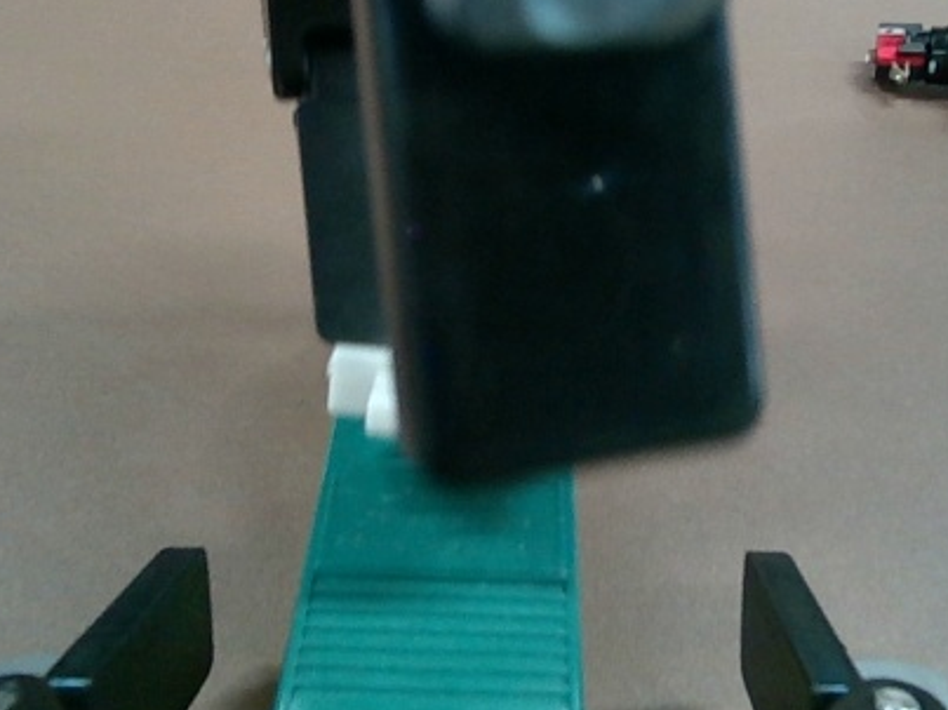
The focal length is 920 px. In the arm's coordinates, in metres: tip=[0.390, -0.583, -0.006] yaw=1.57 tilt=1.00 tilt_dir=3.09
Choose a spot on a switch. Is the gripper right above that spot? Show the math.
Switch: pixel (436, 647)
Spot straight below the gripper: (477, 603)
Gap right in the image ≈ -0.005 m
Gap up in the image ≈ -0.022 m
Image right, in the arm's axes = (cos(yaw), sin(yaw)) = (cos(1.57), sin(1.57)) = (0.001, 1.000)
Image up, in the arm's axes = (-sin(yaw), cos(yaw)) = (-1.000, 0.001)
Move = gap right × image right + gap up × image up = -0.005 × (0.001, 1.000) + (-0.022) × (-1.000, 0.001) = (0.022, -0.005) m
New position = tip + move = (0.390, -0.583) + (0.022, -0.005) = (0.412, -0.588) m
Length of the move = √(0.022² + (-0.005)²) = 0.023 m
Lined up (within 0.02 m)? 0.023 ≥ 0.02, so no
